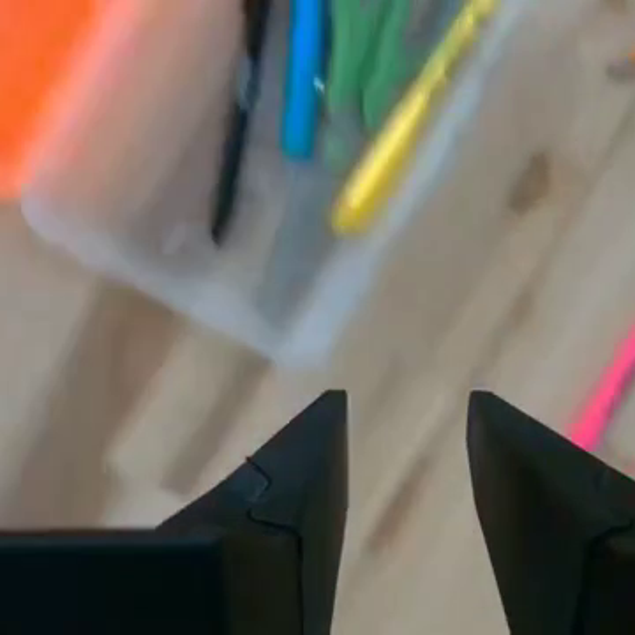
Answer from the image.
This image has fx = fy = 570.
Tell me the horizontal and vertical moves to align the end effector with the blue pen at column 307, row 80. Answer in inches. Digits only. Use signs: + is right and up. [-1, 3]
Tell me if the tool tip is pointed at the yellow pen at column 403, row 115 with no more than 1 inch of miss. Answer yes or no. No
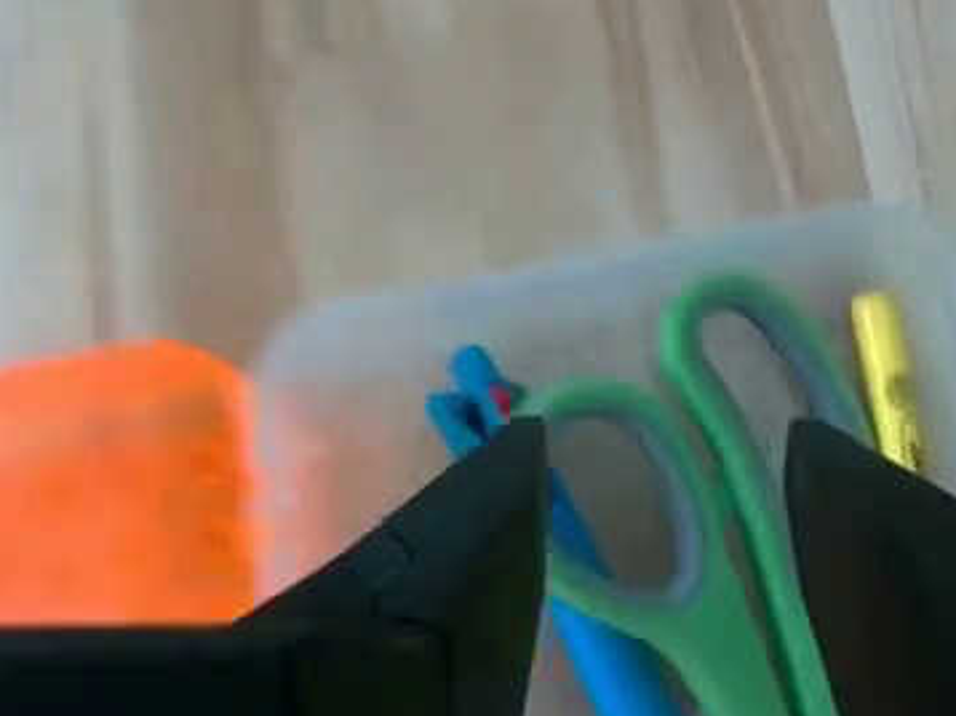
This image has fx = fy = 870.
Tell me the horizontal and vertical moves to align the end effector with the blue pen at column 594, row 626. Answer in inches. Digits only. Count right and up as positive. [0, -2]
